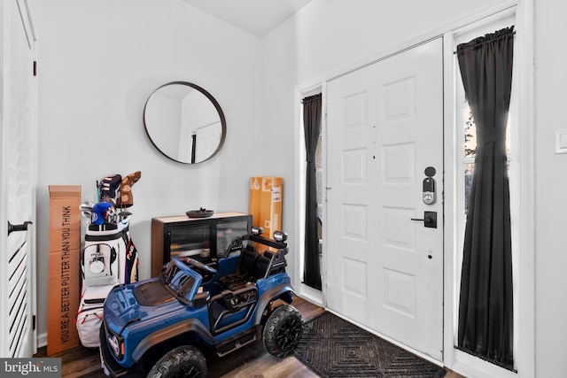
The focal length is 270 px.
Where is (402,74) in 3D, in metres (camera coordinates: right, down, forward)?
(0.90, -0.86, 2.02)

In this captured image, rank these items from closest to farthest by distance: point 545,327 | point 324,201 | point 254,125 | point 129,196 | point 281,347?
point 545,327 < point 281,347 < point 129,196 < point 324,201 < point 254,125

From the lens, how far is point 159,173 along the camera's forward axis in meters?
2.64

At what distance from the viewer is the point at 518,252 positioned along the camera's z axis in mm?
1553

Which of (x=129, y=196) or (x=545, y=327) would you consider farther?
(x=129, y=196)

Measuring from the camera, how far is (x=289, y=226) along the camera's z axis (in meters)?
3.04

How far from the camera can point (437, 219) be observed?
185cm

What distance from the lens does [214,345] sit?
164cm

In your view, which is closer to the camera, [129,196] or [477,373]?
[477,373]

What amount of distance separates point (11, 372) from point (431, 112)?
101 inches

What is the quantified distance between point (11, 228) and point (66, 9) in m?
2.00

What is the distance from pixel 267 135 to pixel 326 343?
232 centimetres

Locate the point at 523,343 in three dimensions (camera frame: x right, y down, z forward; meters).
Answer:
(1.34, 0.86, 1.50)

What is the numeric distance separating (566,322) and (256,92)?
3289 mm

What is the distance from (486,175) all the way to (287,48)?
239cm

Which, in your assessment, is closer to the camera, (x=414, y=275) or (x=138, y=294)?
(x=138, y=294)

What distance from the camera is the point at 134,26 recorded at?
2473 millimetres

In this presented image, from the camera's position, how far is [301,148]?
2.96 m

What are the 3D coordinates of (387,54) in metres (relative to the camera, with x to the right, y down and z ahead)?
(0.81, -1.05, 2.10)

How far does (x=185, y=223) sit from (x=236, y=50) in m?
2.12

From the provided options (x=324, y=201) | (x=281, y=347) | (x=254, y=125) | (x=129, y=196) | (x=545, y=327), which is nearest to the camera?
(x=545, y=327)

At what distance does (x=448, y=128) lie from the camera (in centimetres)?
178

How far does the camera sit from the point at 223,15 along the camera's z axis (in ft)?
9.75
